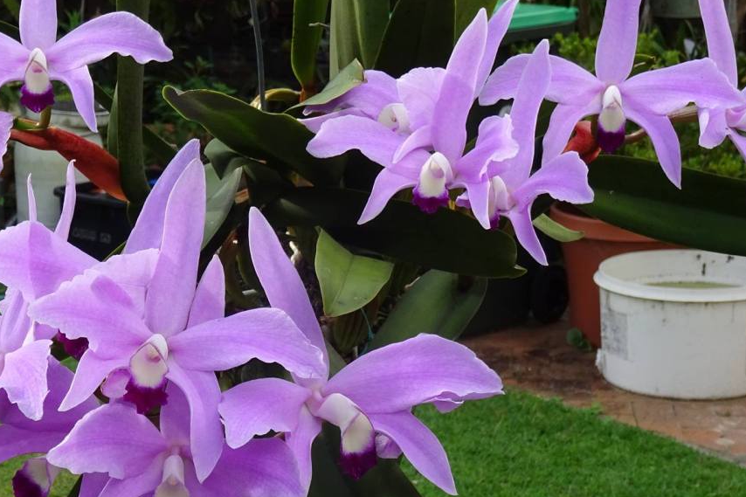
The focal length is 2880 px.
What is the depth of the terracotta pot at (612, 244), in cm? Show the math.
Edges: (674, 245), (592, 349)
Real span ≈ 28.2 cm
Apparent span = √((674 − 592)² + (349 − 245)²) = 132 px
Distance from the camera = focal length × real span / apparent span = 2880 × 28.2 / 132 = 615.3 cm
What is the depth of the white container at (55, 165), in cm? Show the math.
Edges: (78, 113), (16, 219)
Real span ≈ 28.8 cm
Apparent span = √((78 − 16)² + (219 − 113)²) = 123 px
Distance from the camera = focal length × real span / apparent span = 2880 × 28.8 / 123 = 674.3 cm
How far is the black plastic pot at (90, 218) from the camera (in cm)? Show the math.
Edges: (80, 182), (104, 259)
Real span ≈ 17.9 cm
Apparent span = √((104 − 80)² + (259 − 182)²) = 81 px
Distance from the camera = focal length × real span / apparent span = 2880 × 17.9 / 81 = 636.4 cm
